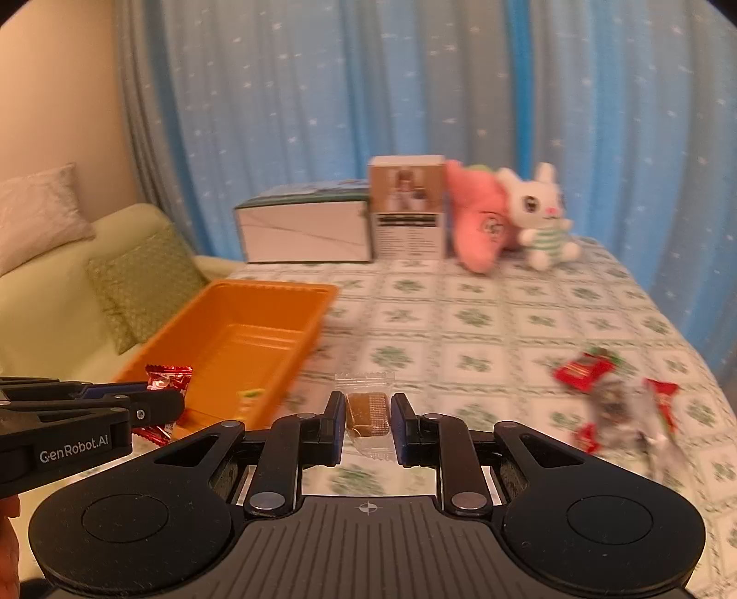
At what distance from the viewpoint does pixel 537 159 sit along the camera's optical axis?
64.3 centimetres

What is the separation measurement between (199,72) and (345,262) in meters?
1.018

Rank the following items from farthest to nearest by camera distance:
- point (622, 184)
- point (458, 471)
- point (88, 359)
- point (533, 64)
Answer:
point (88, 359)
point (622, 184)
point (533, 64)
point (458, 471)

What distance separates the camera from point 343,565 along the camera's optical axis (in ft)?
0.138

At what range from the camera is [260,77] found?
841 millimetres

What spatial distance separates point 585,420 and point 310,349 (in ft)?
1.090

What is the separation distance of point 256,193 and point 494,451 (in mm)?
1202

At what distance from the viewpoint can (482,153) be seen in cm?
67.6

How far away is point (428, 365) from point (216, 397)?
0.259 meters

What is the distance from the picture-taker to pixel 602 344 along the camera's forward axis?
38.3 centimetres

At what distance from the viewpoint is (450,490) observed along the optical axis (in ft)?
0.199

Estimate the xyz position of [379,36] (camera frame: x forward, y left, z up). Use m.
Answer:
(0.648, -0.030, 0.706)

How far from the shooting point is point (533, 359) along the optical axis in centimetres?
38.4

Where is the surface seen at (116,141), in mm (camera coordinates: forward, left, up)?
(1122, 1163, 822)

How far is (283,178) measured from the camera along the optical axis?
102.6 centimetres

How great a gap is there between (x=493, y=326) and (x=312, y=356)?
0.242 meters

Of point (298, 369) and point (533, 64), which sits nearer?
point (298, 369)

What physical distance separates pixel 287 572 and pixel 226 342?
478 millimetres

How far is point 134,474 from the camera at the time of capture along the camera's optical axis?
56mm

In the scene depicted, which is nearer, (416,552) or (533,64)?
(416,552)

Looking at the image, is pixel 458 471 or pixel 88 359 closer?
pixel 458 471

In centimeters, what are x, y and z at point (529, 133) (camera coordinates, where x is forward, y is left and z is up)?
(62.4, -35.8, 41.2)

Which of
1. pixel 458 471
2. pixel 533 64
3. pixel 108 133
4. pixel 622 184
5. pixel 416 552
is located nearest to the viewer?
pixel 416 552
